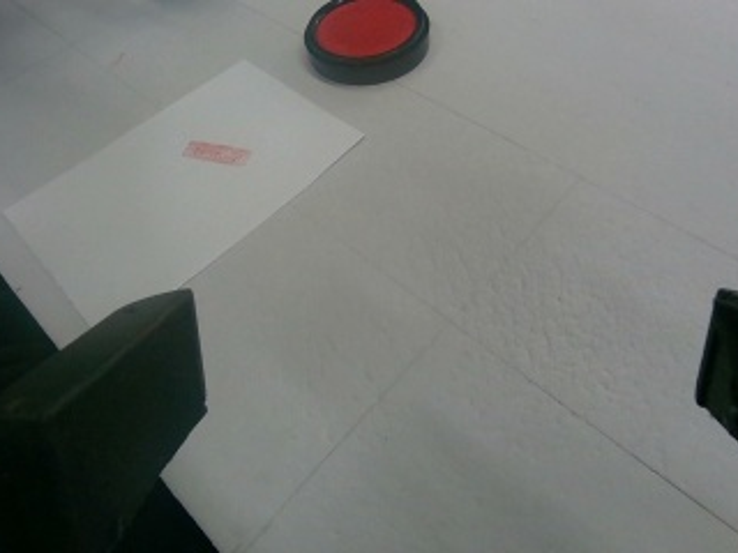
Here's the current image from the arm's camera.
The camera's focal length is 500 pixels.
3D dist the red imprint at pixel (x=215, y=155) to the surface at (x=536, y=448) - 19.8 centimetres
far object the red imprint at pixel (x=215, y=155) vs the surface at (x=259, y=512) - the red imprint at pixel (x=215, y=155)
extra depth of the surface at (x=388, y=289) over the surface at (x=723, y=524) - 5.9 centimetres
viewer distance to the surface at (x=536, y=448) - 16.2 centimetres
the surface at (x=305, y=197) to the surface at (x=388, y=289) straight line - 6.3 centimetres
